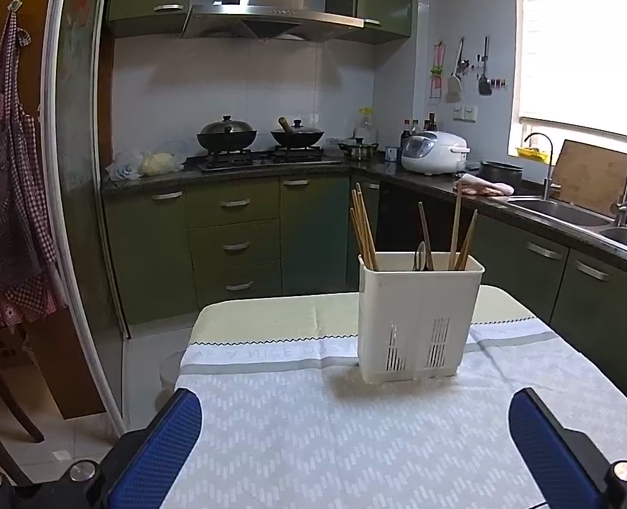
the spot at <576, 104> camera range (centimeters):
128.0
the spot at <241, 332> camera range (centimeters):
57.8
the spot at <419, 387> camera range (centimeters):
44.6
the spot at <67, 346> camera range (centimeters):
113.2
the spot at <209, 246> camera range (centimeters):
182.3
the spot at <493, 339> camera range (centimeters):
53.8
